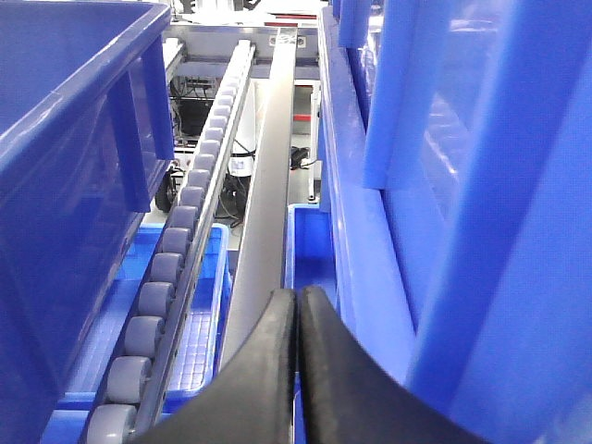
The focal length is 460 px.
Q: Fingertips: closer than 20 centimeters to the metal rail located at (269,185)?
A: No.
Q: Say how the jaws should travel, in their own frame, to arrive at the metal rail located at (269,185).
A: Left 2.6 centimeters; down 8.9 centimeters; forward 37.9 centimeters.
